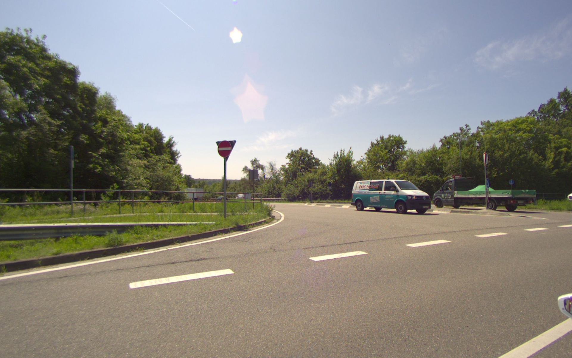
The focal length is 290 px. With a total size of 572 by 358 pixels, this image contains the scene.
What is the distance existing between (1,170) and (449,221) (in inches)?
1033

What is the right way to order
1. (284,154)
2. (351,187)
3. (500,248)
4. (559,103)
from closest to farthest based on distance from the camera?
(500,248), (351,187), (559,103), (284,154)

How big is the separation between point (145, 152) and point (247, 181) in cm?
4017

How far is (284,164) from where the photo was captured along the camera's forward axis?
57961 millimetres

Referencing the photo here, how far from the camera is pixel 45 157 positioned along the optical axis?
1833 centimetres

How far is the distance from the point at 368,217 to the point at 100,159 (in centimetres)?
2281

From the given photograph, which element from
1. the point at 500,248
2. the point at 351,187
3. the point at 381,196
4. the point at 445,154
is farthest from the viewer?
the point at 445,154

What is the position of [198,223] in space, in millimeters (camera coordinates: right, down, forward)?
(-2669, 1222, 8771)

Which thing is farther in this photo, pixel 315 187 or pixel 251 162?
pixel 251 162

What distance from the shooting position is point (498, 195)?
19458 mm

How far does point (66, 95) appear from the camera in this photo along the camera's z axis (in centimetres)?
2199

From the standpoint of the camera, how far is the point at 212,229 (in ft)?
27.5

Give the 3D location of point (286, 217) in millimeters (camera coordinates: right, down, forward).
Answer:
(-94, 1526, 12847)

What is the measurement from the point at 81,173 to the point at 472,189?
32050mm

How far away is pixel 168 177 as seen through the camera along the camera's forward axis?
105 feet

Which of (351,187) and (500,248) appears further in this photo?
(351,187)

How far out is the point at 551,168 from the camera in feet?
115

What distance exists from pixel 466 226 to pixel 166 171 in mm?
28338

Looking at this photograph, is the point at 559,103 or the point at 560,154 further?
the point at 559,103

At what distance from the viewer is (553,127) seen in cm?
4100

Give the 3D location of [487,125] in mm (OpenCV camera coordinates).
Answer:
(29212, -7849, 42984)

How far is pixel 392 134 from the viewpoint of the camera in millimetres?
47454

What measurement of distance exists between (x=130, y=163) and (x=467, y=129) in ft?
131
